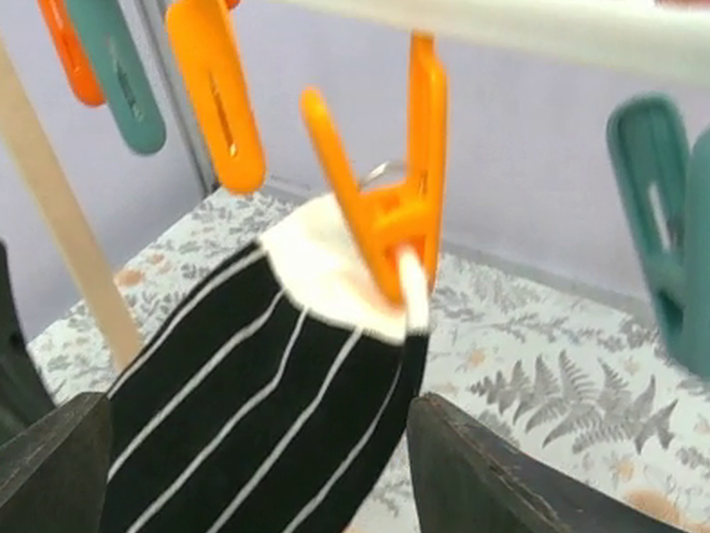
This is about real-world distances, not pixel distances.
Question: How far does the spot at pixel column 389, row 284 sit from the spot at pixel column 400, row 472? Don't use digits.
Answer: Forty-six centimetres.

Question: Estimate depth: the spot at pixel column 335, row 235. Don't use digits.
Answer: Twenty centimetres.

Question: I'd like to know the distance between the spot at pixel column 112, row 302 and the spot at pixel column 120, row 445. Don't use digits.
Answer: Thirty-seven centimetres.

